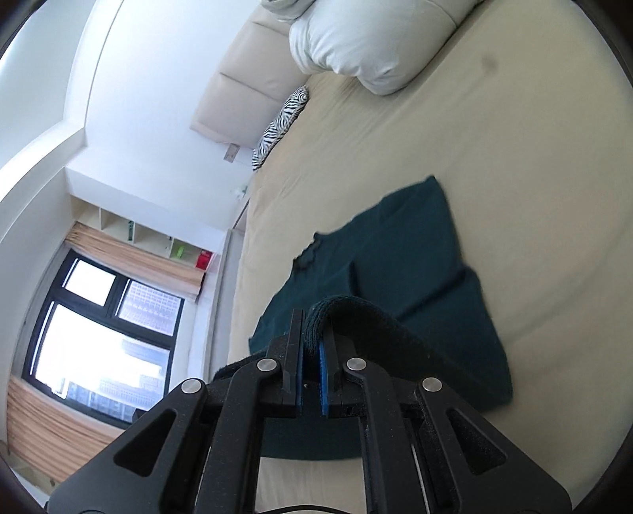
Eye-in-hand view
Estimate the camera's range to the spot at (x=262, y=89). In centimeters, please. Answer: 145.5 centimeters
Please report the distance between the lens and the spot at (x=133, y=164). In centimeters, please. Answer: 197.8 centimeters
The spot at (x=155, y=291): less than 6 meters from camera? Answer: Yes
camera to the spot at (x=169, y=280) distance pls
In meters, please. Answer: 2.651 meters
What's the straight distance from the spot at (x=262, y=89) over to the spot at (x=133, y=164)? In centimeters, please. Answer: 165.1 centimeters
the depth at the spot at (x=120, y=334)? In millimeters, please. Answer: 2134 millimeters
